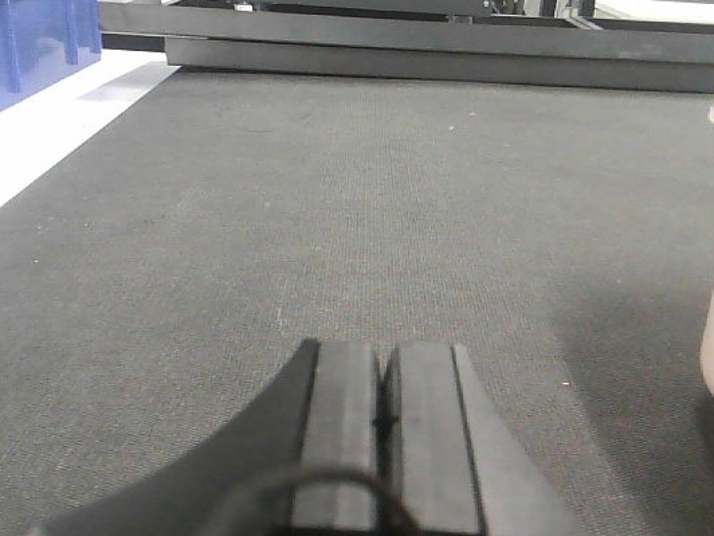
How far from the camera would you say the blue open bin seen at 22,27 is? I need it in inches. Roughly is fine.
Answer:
32 inches
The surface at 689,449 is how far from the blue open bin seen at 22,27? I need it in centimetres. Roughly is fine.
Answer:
85 centimetres
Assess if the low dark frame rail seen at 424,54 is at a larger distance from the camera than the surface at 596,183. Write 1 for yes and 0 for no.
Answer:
1
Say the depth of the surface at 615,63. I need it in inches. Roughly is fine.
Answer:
37 inches
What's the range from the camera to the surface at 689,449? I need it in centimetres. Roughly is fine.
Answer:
31 centimetres
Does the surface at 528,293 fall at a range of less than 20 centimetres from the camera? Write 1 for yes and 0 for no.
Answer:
0
